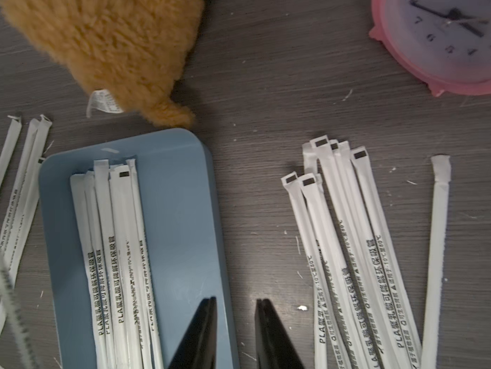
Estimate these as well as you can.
Image-frame vertical shift to point the fingers at the pink alarm clock located at (456, 23): Up.
left or right from the jaws to the pink alarm clock located at (456, 23): Right.
lateral correction for the single straw located at (437, 254): Right.
the single straw located at (437, 254) forward offset from the gripper tips along the gripper's axis: 0.085 meters.
fingertip plane to the pink alarm clock located at (456, 23): 0.124 meters.
